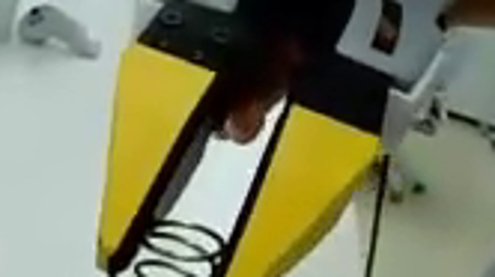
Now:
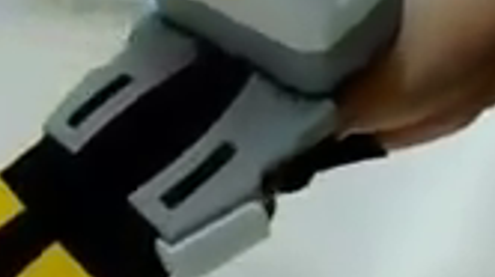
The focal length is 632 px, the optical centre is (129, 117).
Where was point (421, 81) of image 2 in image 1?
moved
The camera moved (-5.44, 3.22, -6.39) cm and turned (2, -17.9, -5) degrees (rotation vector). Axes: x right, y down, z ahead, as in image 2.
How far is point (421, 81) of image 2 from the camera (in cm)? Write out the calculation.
In image 1: it moved, so can't triangulate
Depth ≈ 19.8 cm
